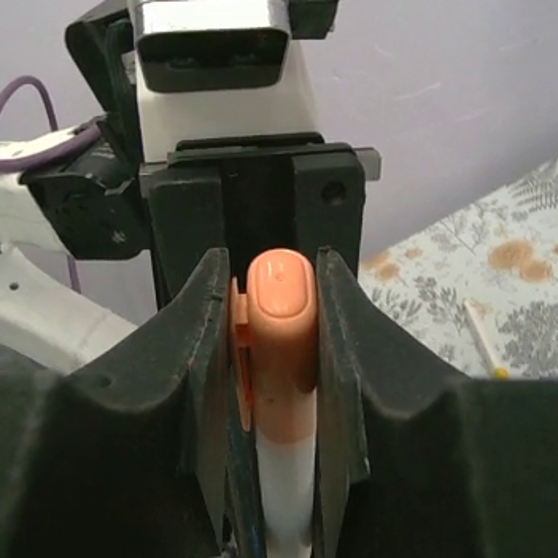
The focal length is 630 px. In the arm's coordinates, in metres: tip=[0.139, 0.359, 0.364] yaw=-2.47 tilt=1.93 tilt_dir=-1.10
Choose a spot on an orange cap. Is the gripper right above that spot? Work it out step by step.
Orange cap: at (282, 283)
Going straight down, the gripper lands: below the picture
Error right in the picture ≈ 0.007 m
Error up in the picture ≈ -0.028 m (measured parallel to the ground, though from here the point appears above the landing spot)
Picture right, in the arm's axes = (cos(yaw), sin(yaw)) = (cos(-2.47), sin(-2.47)) = (-0.783, -0.622)
Picture up, in the arm's axes = (-sin(yaw), cos(yaw)) = (0.622, -0.783)
Move = error right × picture right + error up × picture up = 0.007 × (-0.783, -0.622) + (-0.028) × (0.622, -0.783) = (-0.023, 0.018) m
Target = tip + move = (0.139, 0.359) + (-0.023, 0.018) = (0.116, 0.377) m
Length of the move = √((-0.023)² + 0.018²) = 0.029 m
Lined up (within 0.02 m)? 0.029 ≥ 0.02, so no
